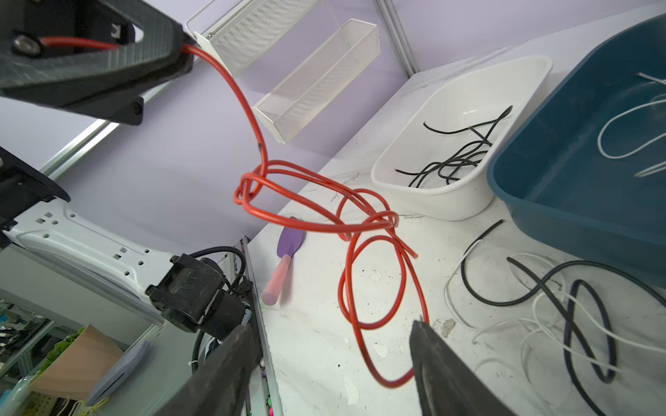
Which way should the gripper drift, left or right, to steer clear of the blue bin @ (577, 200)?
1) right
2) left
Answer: 2
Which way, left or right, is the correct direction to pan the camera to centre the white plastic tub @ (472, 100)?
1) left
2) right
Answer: 2
